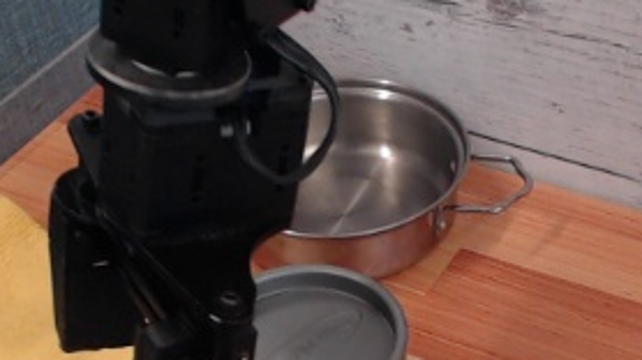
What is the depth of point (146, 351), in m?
0.36
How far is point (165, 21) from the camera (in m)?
0.33
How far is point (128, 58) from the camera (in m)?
0.34
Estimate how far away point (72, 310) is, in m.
0.41
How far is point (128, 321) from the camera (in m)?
0.43
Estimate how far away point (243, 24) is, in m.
0.33
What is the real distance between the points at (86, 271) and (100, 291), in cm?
1.0
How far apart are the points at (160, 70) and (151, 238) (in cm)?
4.5
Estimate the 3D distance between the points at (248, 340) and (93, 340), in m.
0.08
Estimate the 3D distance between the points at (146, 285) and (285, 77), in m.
0.07
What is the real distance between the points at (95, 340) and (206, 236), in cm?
7.8
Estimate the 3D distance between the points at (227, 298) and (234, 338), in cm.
1.1
